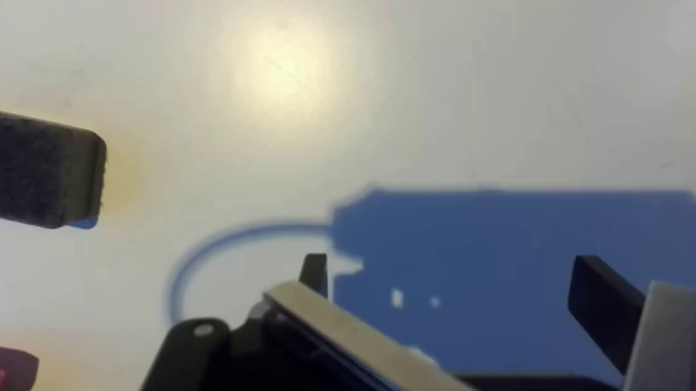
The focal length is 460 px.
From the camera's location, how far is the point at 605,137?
235 mm

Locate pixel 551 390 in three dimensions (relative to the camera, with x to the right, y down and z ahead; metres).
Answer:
(0.039, 0.038, 0.086)

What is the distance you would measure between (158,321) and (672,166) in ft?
0.968

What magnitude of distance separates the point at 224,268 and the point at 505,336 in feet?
0.539

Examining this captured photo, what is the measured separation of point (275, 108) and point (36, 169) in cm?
11.8

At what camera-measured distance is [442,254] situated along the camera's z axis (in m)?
0.250

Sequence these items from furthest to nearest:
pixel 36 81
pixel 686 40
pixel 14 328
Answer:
pixel 14 328
pixel 36 81
pixel 686 40

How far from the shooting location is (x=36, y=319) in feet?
0.879

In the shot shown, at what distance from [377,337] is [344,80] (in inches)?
6.72

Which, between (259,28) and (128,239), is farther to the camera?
(128,239)

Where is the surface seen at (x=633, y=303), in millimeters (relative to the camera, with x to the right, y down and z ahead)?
(80, 30, 124)

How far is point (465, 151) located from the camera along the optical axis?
0.792 feet

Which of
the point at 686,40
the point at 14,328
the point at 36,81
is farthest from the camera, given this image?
the point at 14,328

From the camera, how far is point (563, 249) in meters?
0.245

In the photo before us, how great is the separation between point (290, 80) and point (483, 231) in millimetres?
131

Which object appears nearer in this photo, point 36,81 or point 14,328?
point 36,81

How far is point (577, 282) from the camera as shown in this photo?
154 millimetres

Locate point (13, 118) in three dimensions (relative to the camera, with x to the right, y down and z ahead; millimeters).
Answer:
(-160, -37, 225)

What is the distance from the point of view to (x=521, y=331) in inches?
9.97

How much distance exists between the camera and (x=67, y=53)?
0.244 meters

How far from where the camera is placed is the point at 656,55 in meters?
0.226

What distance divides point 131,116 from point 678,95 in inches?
11.18

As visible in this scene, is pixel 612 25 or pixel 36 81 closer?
pixel 612 25
